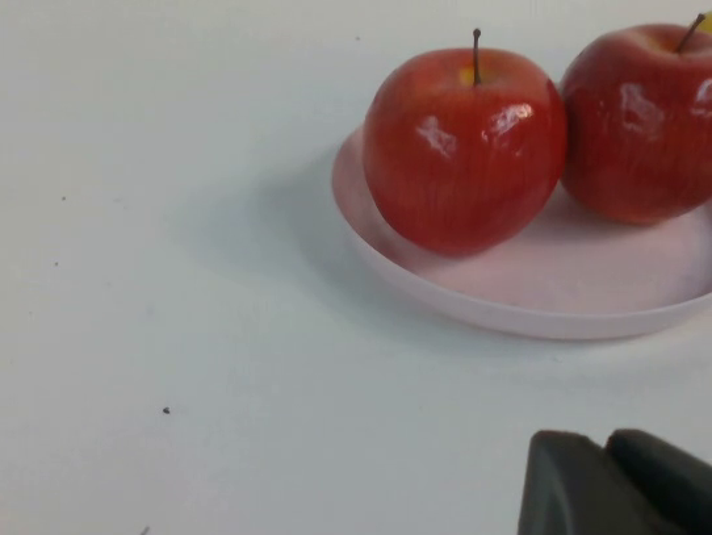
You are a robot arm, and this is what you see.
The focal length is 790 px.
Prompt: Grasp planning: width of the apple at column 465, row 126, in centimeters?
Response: 8.0

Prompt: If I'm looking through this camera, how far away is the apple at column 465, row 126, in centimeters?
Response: 28.8

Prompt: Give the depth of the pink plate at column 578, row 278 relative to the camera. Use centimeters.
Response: 32.7

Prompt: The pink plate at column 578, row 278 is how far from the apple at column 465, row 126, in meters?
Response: 0.085

